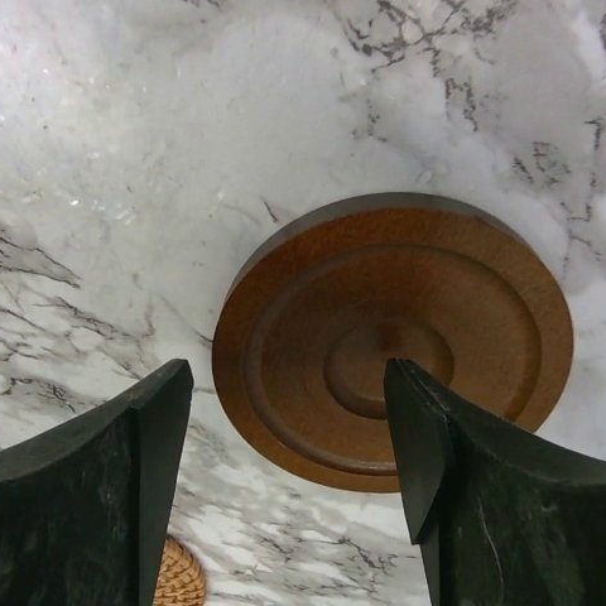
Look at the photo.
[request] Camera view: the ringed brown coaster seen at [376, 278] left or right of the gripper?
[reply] My answer: right.
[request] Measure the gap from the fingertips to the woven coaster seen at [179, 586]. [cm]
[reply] 14.4 cm away.
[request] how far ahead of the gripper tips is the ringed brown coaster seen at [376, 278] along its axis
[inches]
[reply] About 0.5 in along the axis.
